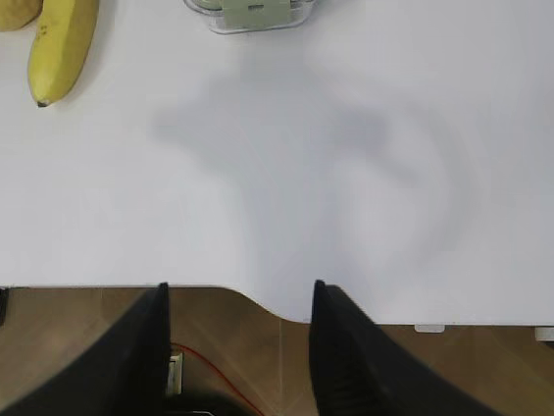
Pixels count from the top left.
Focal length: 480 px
planar gripper move to the banana at pixel x=63, y=50: 12 centimeters to the left and 4 centimeters up
forward end effector travel left to the banana at pixel x=63, y=50: 28 centimeters
